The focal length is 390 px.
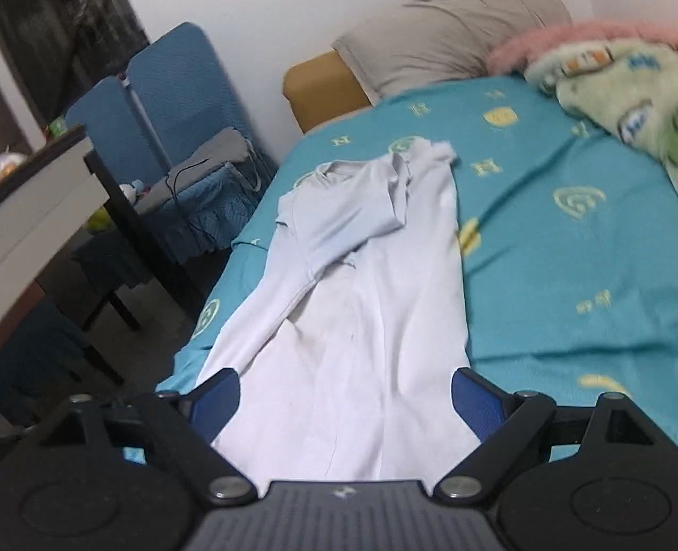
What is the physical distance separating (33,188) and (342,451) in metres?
0.751

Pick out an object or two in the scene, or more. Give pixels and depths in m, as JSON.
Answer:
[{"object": "teal bedsheet", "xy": [579, 269], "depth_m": 0.348}, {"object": "white T-shirt", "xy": [367, 291], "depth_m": 0.406}, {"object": "green fleece blanket", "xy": [675, 163], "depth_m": 0.345}, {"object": "grey pillow", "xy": [452, 41], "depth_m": 0.891}, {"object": "bed stand blue-covered chairs", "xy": [171, 105], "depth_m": 1.290}]

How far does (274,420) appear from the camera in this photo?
1.079ft

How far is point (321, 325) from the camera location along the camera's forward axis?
40.7cm

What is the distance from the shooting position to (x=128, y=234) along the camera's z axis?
88.4 cm

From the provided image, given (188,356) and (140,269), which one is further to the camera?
(140,269)

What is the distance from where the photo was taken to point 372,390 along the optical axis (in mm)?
298

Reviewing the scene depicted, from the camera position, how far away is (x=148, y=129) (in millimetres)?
1377

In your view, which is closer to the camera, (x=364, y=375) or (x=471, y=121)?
(x=364, y=375)

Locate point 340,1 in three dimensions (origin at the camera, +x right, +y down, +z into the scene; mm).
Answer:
(1, -874, 1042)

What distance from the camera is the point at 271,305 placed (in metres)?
0.442

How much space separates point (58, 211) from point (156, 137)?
2.841 feet

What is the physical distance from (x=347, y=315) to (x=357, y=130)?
2.102ft

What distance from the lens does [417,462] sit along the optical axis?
241 millimetres

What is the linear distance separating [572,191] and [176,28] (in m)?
1.357

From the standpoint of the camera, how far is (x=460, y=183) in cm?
54.2

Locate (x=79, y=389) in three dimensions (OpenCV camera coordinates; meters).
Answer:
(-1.076, 0.464, 1.328)

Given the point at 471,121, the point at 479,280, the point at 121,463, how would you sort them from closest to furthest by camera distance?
the point at 121,463 → the point at 479,280 → the point at 471,121
